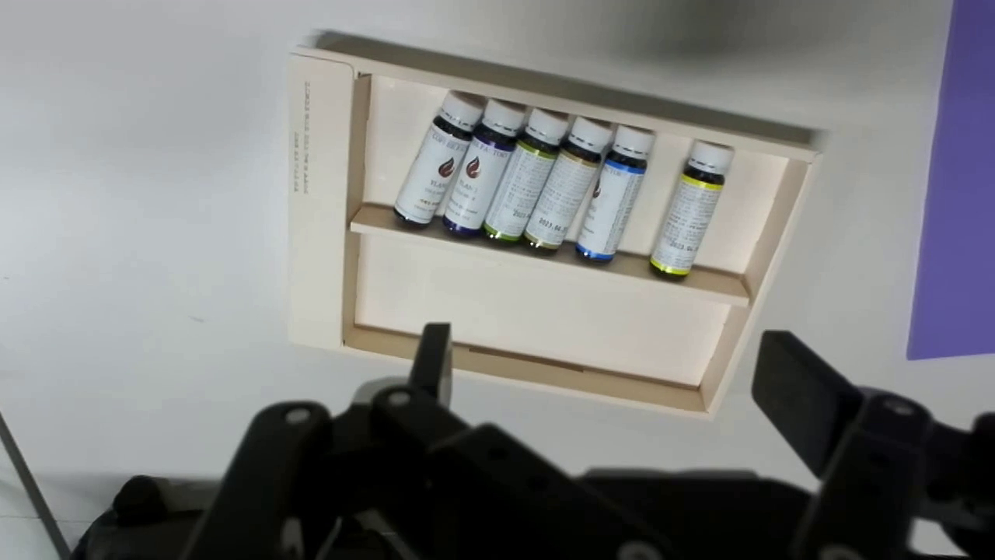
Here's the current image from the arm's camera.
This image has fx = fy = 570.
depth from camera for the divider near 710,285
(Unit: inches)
13.7 inches
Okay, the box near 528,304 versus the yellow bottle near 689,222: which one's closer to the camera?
The yellow bottle
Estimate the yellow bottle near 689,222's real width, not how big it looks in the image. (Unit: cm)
2.5 centimeters
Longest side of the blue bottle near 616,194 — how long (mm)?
79 millimeters
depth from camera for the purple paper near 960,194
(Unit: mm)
326 millimeters
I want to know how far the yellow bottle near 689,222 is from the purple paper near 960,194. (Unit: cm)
15.6 centimeters
